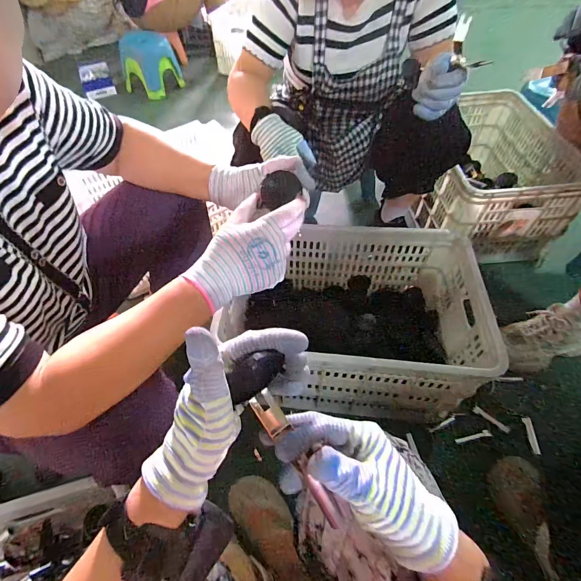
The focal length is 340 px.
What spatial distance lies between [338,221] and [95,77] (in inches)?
74.50

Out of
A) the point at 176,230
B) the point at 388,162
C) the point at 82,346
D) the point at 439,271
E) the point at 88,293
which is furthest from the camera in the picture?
the point at 388,162

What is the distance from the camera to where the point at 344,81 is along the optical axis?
0.854m

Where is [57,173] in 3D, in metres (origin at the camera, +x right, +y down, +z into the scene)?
(-0.356, -0.178, 0.487)

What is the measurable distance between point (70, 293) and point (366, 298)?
746 millimetres

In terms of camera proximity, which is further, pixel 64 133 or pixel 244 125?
pixel 244 125

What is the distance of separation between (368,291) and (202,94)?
65.08 inches

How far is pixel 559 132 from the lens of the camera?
1.077m

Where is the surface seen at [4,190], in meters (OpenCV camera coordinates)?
(-0.385, -0.134, 0.423)

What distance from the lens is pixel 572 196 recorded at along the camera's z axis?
0.971 metres

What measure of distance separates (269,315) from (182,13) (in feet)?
7.290

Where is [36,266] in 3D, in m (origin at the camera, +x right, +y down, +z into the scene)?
(-0.380, -0.036, 0.475)

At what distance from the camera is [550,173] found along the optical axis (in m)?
1.154

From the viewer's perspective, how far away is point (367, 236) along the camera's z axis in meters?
0.850

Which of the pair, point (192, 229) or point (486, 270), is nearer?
point (192, 229)

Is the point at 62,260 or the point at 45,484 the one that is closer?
the point at 62,260

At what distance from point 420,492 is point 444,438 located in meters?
0.639

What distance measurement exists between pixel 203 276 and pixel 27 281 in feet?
0.827

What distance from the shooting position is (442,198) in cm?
107.7

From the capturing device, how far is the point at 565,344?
87.7cm

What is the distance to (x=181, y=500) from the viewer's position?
24.4 centimetres

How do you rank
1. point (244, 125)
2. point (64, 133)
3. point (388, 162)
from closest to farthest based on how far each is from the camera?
point (64, 133) → point (244, 125) → point (388, 162)

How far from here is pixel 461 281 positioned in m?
0.808
